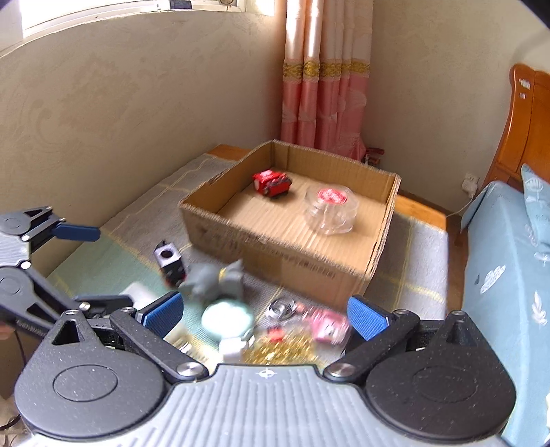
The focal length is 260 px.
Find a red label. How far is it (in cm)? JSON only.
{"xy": [332, 196], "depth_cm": 36.7}
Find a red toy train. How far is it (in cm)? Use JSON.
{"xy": [272, 184], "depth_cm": 41.7}
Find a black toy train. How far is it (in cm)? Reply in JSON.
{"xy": [169, 261], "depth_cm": 29.2}
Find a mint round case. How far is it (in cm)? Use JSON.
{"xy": [227, 320], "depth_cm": 26.7}
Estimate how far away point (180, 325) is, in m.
0.284
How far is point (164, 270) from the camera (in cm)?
29.1
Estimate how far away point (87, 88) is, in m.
0.287
